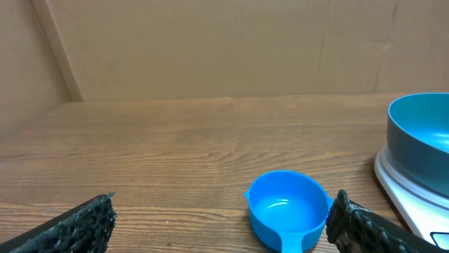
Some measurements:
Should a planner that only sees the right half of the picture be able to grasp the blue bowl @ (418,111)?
yes

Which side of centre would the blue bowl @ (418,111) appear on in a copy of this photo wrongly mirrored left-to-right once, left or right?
left

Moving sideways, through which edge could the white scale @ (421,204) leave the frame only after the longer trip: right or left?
left

